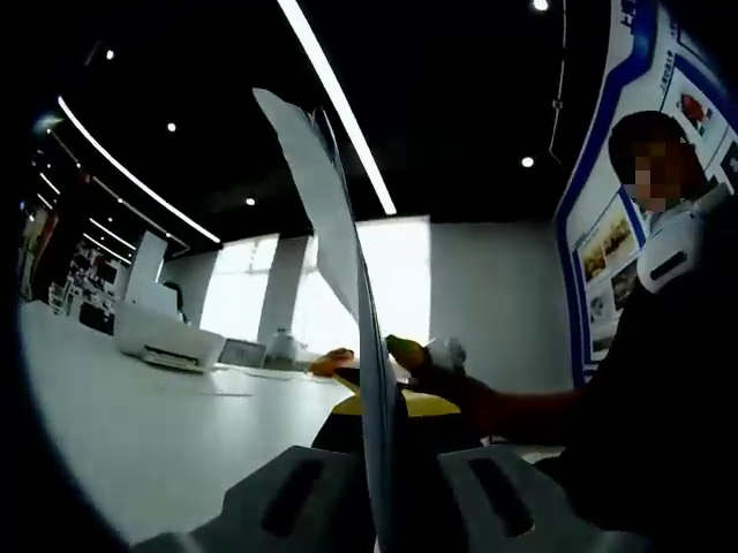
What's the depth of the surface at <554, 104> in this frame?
130.6 centimeters.
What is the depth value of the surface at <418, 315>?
255.8 centimeters.
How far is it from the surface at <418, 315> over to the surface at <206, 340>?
213.8 centimeters.
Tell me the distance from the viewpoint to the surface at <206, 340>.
64.0 centimeters.
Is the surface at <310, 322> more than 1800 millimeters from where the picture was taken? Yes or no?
Yes.
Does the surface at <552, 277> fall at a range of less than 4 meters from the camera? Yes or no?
Yes.
